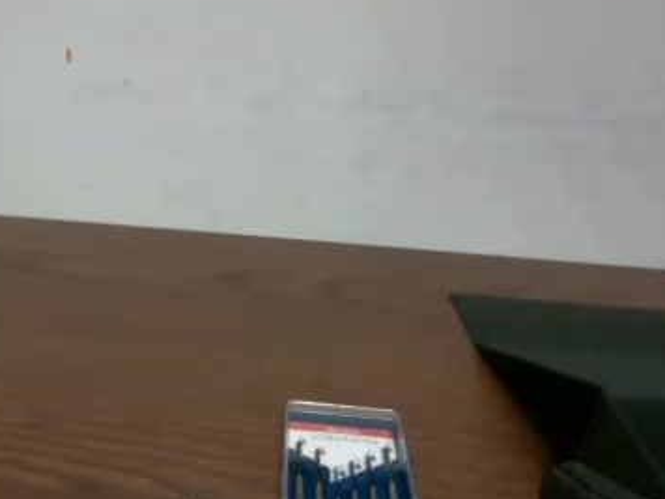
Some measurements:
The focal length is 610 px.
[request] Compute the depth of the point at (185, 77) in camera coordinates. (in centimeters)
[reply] 55.9 centimeters
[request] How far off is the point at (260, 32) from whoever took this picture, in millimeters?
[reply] 547 millimeters
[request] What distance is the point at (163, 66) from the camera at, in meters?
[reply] 0.554 meters
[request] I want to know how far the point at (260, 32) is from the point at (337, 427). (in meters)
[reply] 0.357 meters
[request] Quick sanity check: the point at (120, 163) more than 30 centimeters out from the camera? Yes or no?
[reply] Yes
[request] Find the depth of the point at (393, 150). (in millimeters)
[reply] 597 millimeters
